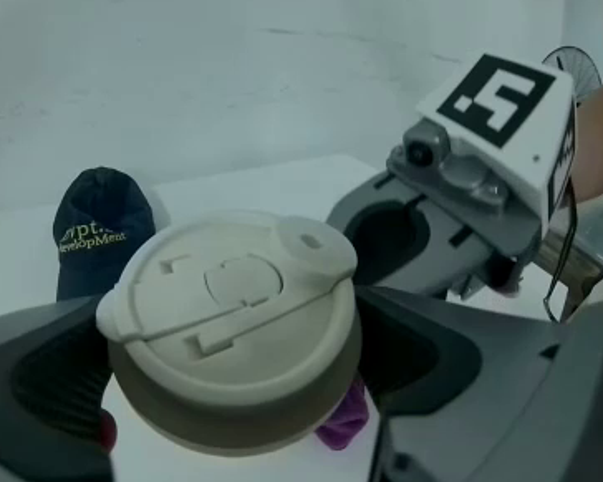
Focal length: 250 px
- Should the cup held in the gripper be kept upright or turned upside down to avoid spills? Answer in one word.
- Upright
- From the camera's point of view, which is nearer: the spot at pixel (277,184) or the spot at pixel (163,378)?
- the spot at pixel (163,378)
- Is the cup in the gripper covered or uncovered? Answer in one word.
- Covered
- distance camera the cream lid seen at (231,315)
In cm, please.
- 7.8 cm
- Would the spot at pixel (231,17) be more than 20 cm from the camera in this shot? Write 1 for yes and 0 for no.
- 1
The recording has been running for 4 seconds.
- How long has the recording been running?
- It has been running for 4 seconds.
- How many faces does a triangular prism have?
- Five faces
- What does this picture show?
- A gripper holds a cup with a pale lid above a white surface, with a dark cap, something purple and another gripper-like device with a black-and-white marker nearby.
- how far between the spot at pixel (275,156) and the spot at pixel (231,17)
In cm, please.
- 34.6 cm
